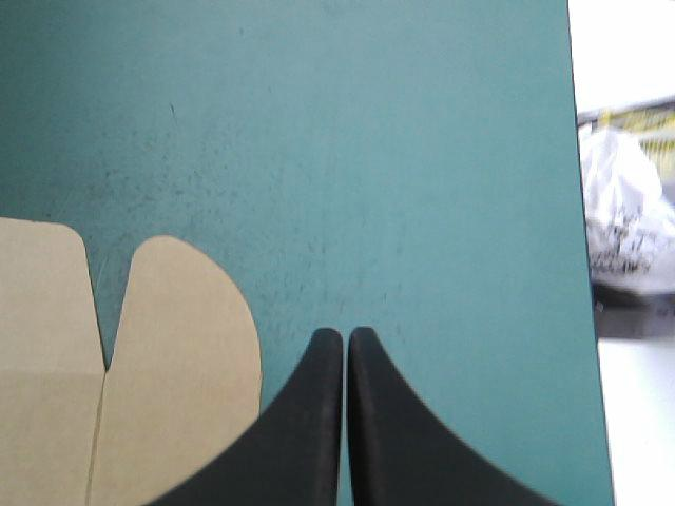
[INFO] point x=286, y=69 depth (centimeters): 43.8
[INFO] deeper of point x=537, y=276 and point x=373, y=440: point x=537, y=276
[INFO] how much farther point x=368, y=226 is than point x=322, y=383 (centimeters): 33.1
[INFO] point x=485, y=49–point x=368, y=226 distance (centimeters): 21.1
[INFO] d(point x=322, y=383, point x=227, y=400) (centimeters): 30.1
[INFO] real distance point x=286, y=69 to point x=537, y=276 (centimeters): 27.6
